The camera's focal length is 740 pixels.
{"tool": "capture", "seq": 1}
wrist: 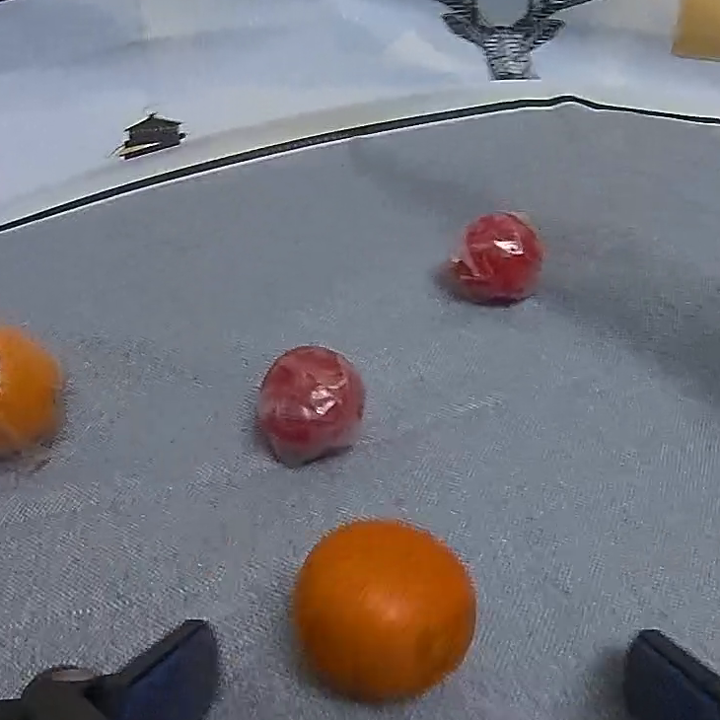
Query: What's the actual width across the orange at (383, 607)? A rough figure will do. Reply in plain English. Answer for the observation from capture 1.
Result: My estimate is 0.04 m.
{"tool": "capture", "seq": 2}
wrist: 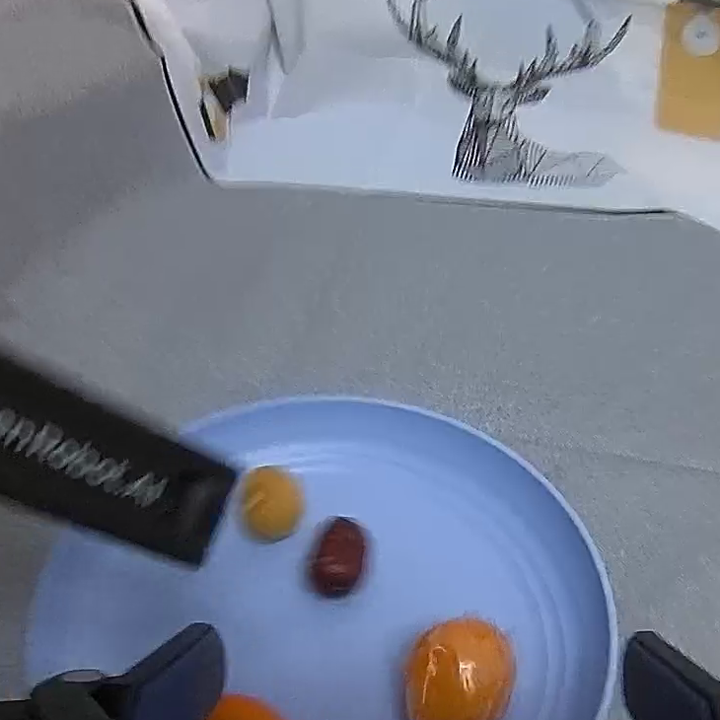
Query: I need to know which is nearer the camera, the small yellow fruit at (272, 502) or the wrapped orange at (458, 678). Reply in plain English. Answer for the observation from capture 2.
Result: The wrapped orange sits closer.
